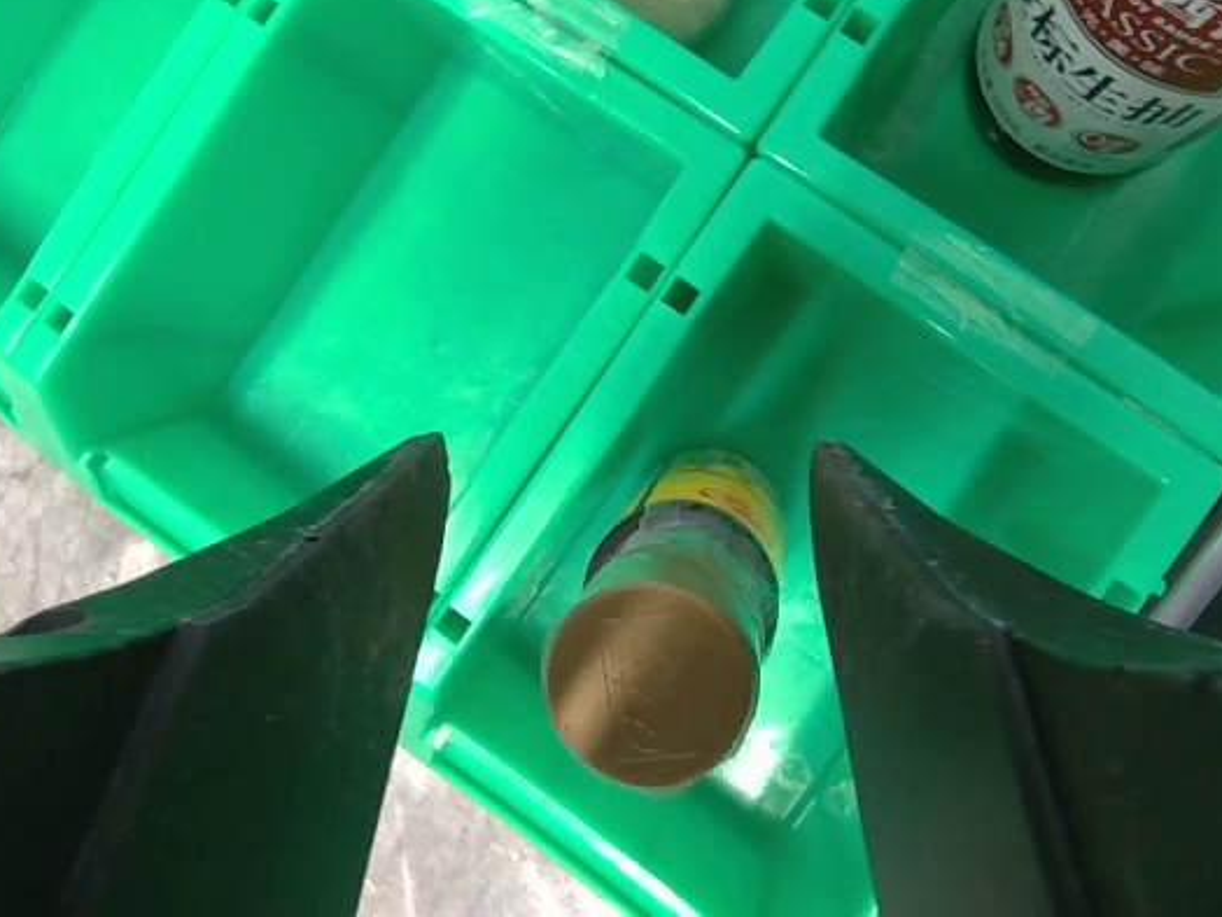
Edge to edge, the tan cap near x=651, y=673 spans 1.1 in.
